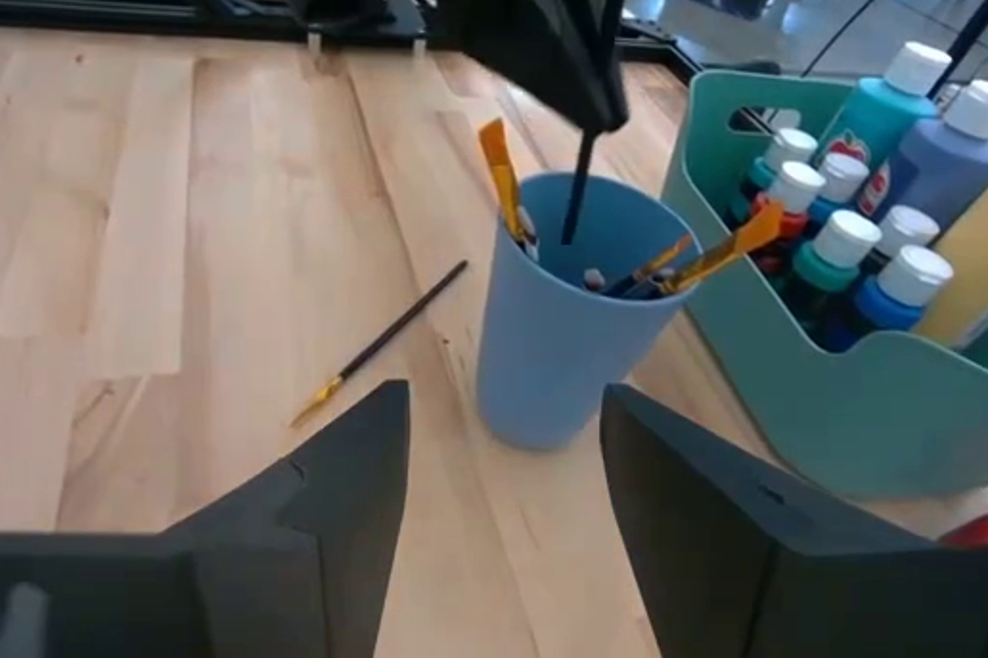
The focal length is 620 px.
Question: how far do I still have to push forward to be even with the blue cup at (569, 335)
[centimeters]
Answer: Depth-wise, along the approach, the blue cup at (569, 335) lies in front of the fingers by 12.8 centimeters.

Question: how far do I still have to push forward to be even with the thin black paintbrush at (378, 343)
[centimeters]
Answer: Depth-wise, along the approach, the thin black paintbrush at (378, 343) lies in front of the fingers by 22.8 centimeters.

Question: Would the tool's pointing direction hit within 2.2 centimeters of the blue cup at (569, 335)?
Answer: nope

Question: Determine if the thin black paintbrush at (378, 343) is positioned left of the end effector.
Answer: yep

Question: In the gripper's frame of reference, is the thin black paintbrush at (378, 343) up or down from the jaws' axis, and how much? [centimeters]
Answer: The gripper's vertical error to the thin black paintbrush at (378, 343), expressed in its own frame, is 8.1 centimeters down.

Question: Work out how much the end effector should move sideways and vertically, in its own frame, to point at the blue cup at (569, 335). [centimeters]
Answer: The in-plane displacement from the gripper axis to the blue cup at (569, 335) amounts to 3.3 centimeters right and 3.6 centimeters down.

